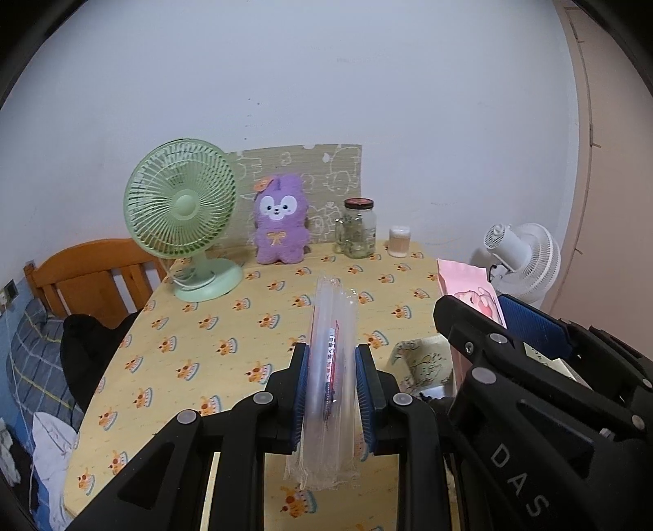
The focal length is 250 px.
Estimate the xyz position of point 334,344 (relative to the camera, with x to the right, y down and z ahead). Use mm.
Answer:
(2, 26, 111)

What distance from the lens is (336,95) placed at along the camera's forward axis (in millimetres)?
502

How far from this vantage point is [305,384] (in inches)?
3.77

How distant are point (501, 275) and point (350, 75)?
0.73m

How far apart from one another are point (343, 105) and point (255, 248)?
45.3 cm

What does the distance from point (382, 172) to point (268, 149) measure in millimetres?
310

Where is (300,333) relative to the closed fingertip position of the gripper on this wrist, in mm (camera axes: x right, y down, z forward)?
(-46, 41, 262)

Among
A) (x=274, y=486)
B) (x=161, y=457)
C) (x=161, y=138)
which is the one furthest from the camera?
(x=161, y=138)

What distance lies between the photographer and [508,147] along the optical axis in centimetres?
60.2

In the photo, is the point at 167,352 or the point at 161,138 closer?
the point at 167,352

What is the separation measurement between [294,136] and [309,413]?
0.63 metres

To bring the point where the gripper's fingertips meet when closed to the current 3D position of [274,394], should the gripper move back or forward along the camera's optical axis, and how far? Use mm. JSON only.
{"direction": "back", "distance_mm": 52}

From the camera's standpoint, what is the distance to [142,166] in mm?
278

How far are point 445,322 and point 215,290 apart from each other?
18.90 inches

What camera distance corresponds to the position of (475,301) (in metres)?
0.12

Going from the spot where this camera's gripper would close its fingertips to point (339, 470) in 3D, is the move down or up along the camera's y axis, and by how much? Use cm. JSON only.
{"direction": "down", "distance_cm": 4.1}

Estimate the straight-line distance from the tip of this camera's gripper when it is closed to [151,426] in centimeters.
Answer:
29.2

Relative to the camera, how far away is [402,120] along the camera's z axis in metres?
0.55

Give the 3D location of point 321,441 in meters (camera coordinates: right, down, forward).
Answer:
(-0.003, 0.062, 0.087)

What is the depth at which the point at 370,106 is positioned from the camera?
52.6 cm

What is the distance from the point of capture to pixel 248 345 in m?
0.37

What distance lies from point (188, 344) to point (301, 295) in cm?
23.1

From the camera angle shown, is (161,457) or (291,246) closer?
(161,457)

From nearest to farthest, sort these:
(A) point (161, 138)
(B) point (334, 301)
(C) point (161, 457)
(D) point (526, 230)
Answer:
(C) point (161, 457)
(B) point (334, 301)
(A) point (161, 138)
(D) point (526, 230)

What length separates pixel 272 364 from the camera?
1.112 feet

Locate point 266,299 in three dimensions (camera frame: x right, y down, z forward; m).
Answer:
(-0.122, 0.026, 0.477)
